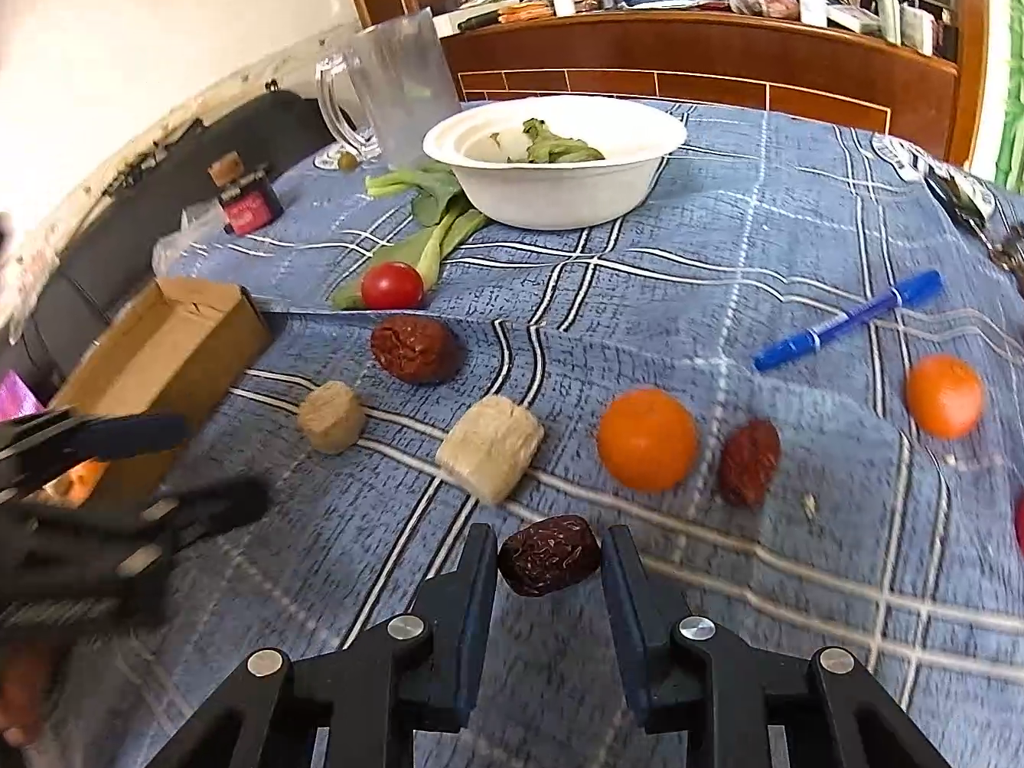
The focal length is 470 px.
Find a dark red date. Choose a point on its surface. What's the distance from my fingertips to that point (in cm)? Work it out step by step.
Where the fingertips would meet: at (547, 544), depth ≈ 12.9 cm
Dark red date: at (549, 555), depth ≈ 11.7 cm
Ahead = object depth - fingertip depth = 11.7 - 12.9 = -1.2 cm
Right of the fingertips ≈ 0.0 cm
Down from the fingertips ≈ -0.1 cm
Distance = √(ahead² + right² + down²) = √((-1.2)² + 0.0² + (-0.1)²) = 1.2 cm
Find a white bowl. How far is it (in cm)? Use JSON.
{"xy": [552, 194], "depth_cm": 21.8}
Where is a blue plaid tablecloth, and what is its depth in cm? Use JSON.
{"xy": [743, 247], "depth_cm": 21.9}
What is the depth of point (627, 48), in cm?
62.5
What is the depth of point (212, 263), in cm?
35.9
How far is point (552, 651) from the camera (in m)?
0.12
